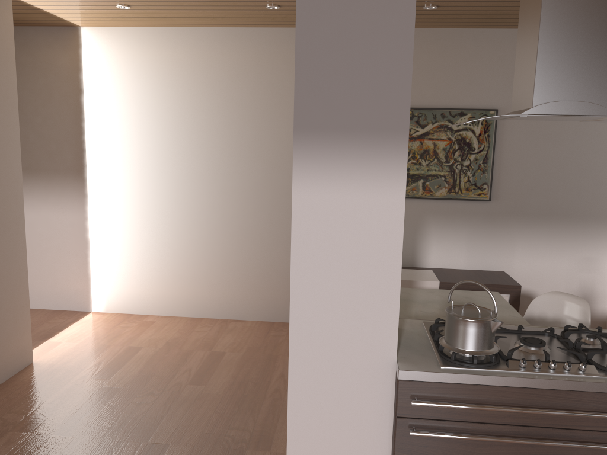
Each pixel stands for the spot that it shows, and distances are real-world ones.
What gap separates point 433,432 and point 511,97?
352 centimetres

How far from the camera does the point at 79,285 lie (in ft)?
17.0

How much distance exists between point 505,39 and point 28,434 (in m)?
4.56

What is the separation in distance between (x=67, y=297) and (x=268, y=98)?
9.14 ft

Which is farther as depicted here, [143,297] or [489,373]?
[143,297]

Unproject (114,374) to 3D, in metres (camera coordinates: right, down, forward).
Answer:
(-1.38, 1.07, 3.83)

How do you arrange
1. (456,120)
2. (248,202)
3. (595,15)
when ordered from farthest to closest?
(248,202) > (456,120) > (595,15)

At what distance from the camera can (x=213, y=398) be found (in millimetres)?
3504

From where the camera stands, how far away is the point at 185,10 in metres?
4.10

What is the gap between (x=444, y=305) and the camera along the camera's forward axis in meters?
3.14

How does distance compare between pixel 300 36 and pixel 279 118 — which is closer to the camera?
pixel 300 36

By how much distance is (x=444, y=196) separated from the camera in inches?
185

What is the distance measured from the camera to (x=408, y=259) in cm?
483

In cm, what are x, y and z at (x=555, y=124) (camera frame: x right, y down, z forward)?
(218, -89, 454)

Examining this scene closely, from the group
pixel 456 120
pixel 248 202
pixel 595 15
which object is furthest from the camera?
pixel 248 202

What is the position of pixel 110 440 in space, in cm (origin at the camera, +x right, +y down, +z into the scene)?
(-110, 121, 298)

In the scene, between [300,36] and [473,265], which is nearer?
[300,36]

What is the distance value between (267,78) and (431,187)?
1763 mm

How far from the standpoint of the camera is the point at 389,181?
1839 mm

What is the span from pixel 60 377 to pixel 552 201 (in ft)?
13.9

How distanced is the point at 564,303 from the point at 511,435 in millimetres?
1515

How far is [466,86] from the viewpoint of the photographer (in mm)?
4558

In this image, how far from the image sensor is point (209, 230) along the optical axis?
4.97 m
